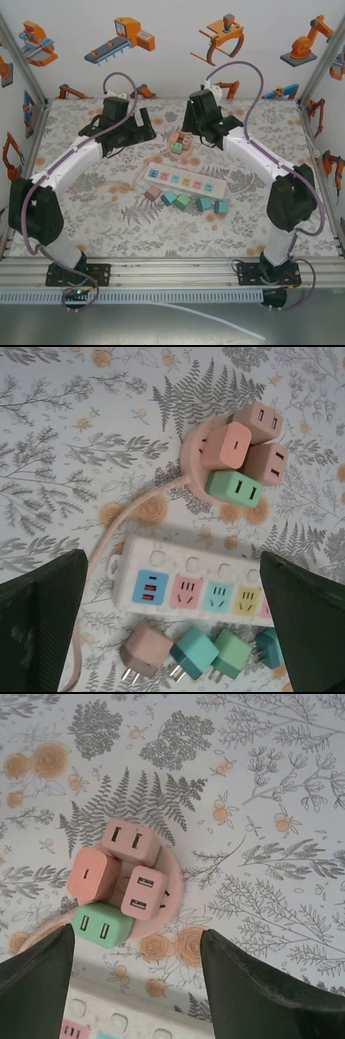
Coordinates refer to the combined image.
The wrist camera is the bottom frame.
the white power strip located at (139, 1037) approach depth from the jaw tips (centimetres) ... 1.1
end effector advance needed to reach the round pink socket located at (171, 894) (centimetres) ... 11.0
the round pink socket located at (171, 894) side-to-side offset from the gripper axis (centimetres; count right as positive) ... +2.9
